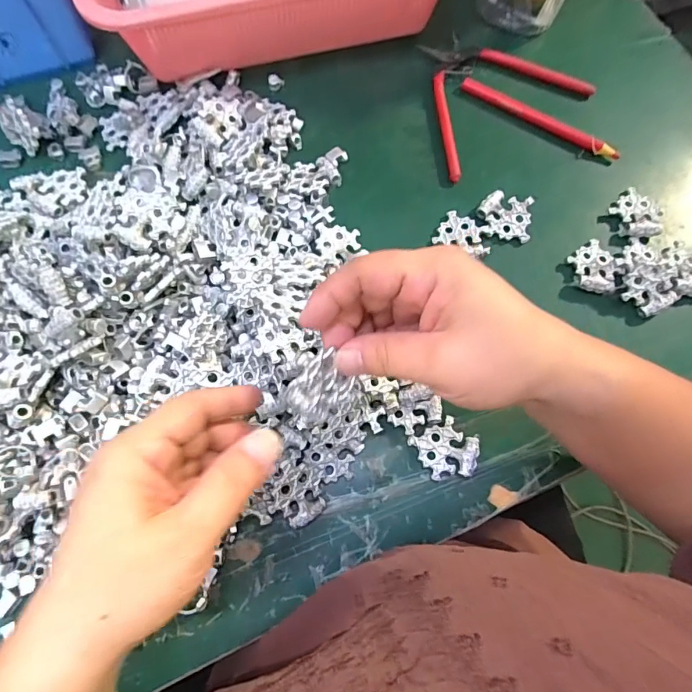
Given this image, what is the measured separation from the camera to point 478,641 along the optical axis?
0.17 meters

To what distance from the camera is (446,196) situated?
36.0cm

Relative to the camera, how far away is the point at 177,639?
10.31 inches

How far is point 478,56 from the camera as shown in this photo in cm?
40.1

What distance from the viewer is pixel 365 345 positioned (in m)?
0.21

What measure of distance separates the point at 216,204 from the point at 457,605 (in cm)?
30.6

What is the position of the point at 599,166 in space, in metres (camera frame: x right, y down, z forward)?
(0.204, -0.144, 0.368)

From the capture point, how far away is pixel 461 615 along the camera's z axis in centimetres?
18.5

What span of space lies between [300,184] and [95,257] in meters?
0.16

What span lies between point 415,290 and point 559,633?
0.14m

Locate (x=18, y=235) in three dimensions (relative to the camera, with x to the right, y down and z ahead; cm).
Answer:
(-23.9, -8.0, 32.5)

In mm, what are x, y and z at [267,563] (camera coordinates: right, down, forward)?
(-49, 136, 277)

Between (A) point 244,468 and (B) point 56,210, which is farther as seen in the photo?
(B) point 56,210

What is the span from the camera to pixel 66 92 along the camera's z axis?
381 millimetres

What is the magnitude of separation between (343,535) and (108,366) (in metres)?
0.19

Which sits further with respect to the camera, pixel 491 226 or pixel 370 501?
pixel 491 226

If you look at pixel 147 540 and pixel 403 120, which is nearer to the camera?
pixel 147 540

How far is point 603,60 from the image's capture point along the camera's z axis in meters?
0.39

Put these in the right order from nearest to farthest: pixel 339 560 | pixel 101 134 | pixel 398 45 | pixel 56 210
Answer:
1. pixel 339 560
2. pixel 56 210
3. pixel 101 134
4. pixel 398 45

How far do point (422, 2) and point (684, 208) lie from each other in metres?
0.27

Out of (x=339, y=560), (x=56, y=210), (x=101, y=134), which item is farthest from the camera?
(x=101, y=134)

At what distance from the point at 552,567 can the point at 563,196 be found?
0.28 meters

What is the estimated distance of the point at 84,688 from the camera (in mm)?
155
